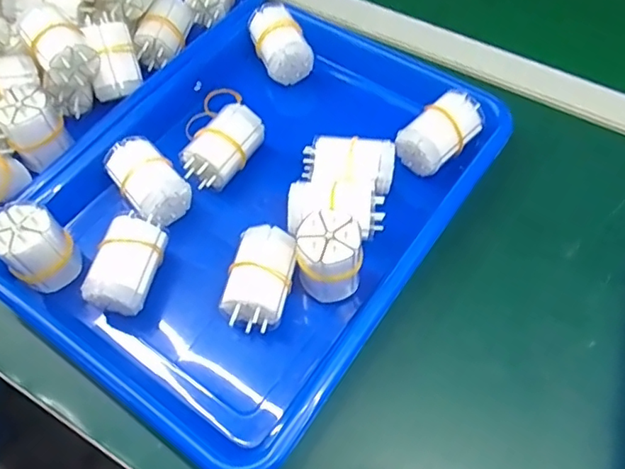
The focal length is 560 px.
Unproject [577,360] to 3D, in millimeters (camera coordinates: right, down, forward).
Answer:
(168, 80, 352)

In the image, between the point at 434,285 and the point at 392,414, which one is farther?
the point at 434,285

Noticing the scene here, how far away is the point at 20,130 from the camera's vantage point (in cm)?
38.9

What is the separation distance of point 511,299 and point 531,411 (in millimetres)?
74

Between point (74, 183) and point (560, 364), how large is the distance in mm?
358

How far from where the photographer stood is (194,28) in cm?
49.3

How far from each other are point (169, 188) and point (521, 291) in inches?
9.81

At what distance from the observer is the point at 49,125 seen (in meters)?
0.403

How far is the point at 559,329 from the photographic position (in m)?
0.363

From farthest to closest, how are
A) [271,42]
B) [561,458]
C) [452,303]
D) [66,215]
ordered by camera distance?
[271,42]
[66,215]
[452,303]
[561,458]

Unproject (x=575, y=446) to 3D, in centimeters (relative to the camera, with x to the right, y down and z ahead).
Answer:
(15.4, 12.4, 32.5)

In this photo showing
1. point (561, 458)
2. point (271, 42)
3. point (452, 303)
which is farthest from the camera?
point (271, 42)

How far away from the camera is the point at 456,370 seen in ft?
1.150

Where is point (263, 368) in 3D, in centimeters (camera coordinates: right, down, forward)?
(-3.1, 8.6, 35.4)

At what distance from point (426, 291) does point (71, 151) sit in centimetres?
27.7

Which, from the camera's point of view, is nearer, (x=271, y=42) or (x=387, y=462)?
(x=387, y=462)

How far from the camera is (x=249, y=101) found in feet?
1.577

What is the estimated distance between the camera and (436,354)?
0.354 meters

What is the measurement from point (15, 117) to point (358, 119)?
0.281 meters

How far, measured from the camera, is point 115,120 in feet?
1.392

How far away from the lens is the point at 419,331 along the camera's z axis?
36.0cm

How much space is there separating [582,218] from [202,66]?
0.320m

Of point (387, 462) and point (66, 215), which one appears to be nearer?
point (387, 462)
